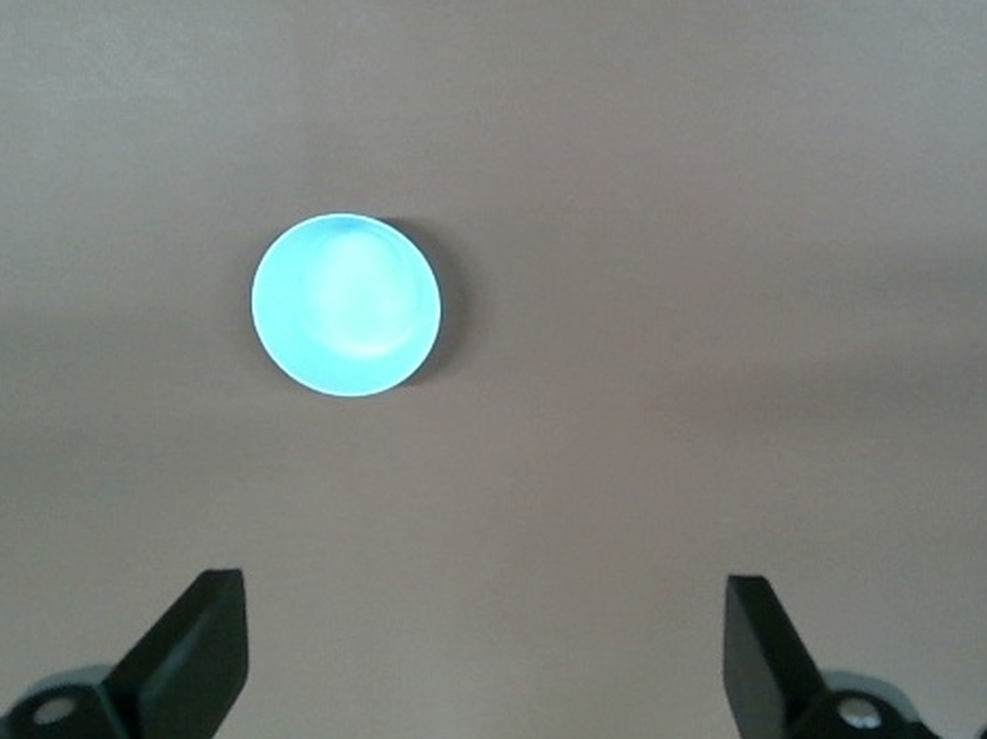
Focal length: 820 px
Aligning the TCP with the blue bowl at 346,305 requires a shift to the left.
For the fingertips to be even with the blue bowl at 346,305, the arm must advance 0.403 m.
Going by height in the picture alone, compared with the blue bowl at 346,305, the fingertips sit lower.
